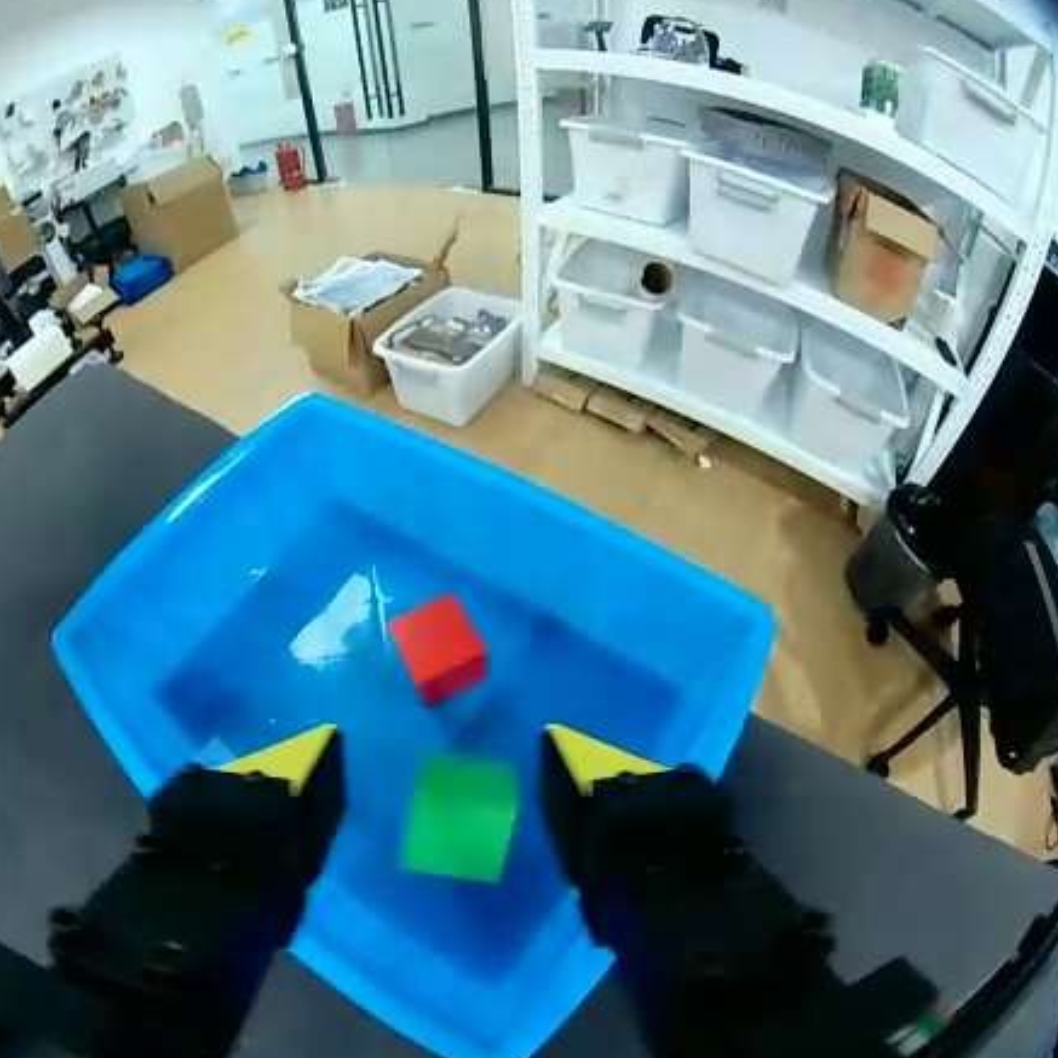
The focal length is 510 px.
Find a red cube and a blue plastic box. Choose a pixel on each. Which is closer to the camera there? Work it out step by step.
Red cube: at (439, 647), depth ≈ 19.2 cm
Blue plastic box: at (231, 635), depth ≈ 23.5 cm
Comparison: 19.2 < 23.5
Closer: red cube
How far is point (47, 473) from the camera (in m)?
0.32
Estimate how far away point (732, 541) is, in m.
1.09
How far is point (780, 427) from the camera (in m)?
1.07
